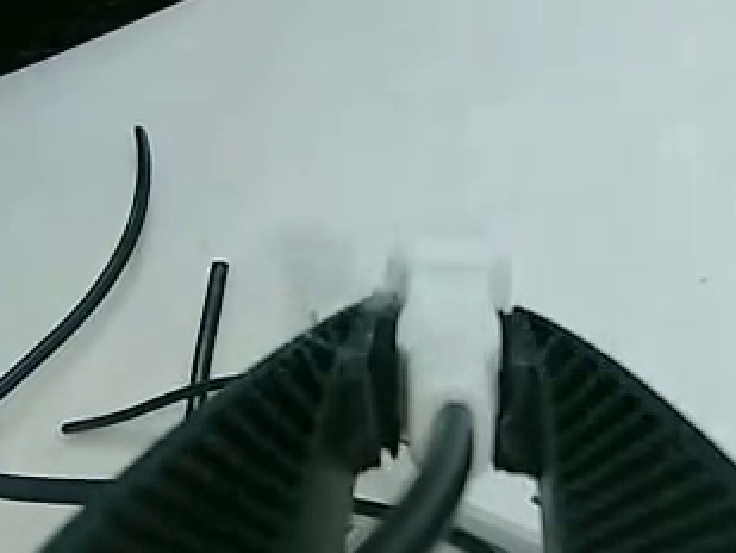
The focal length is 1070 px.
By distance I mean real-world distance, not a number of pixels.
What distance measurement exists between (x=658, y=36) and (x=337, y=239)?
0.120 metres

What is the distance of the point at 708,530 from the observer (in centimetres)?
9.2

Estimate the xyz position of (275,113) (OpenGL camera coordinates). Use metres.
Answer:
(-0.033, 0.057, -0.381)

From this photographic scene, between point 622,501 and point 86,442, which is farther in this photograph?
point 86,442

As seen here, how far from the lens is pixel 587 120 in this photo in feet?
1.054

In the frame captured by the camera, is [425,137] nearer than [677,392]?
No

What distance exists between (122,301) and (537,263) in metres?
0.139

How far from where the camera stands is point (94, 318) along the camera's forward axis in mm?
359

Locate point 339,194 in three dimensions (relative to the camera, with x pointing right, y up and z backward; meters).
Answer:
(-0.009, 0.026, -0.346)

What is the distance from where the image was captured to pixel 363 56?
0.379m

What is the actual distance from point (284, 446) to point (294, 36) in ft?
1.018

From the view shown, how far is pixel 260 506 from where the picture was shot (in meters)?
0.101

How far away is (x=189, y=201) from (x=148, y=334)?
5.2 centimetres

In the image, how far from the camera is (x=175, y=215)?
1.219 ft

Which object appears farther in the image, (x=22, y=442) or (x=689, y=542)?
(x=22, y=442)

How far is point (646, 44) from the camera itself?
1.077 ft

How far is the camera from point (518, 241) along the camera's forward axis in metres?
0.306
